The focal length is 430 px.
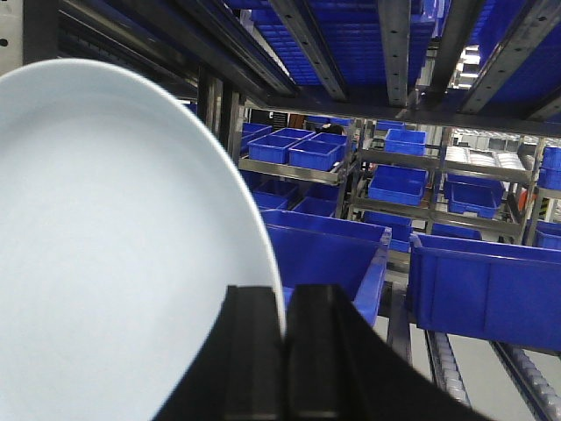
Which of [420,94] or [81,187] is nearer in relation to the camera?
[81,187]

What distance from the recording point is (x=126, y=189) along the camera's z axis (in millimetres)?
160

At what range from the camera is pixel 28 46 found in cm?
40.8

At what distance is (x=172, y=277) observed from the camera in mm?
160

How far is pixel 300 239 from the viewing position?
32.46 inches

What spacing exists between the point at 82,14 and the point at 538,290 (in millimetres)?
943

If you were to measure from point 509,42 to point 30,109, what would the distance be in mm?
613

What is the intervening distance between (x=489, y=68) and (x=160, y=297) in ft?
2.369

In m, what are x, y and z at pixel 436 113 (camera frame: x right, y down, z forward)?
(0.370, -0.194, 1.034)

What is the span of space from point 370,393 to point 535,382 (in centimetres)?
77.5

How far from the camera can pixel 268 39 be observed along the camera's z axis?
0.848m

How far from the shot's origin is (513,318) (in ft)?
2.719

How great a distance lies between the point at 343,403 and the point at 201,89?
0.977m

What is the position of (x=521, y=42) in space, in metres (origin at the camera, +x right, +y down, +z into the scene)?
(0.321, -0.204, 0.585)

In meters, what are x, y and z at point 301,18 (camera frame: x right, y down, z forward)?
(0.030, -0.259, 0.640)

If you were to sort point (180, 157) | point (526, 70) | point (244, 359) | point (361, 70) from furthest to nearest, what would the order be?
point (361, 70) > point (526, 70) > point (180, 157) > point (244, 359)

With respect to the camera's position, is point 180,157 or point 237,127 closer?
point 180,157

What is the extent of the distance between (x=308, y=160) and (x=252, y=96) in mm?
1655

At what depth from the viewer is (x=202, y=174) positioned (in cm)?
15.0

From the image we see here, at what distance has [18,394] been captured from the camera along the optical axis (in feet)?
0.576

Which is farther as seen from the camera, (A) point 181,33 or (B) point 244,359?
(A) point 181,33

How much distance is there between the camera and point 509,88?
2.922ft

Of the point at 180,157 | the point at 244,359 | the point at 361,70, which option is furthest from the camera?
the point at 361,70
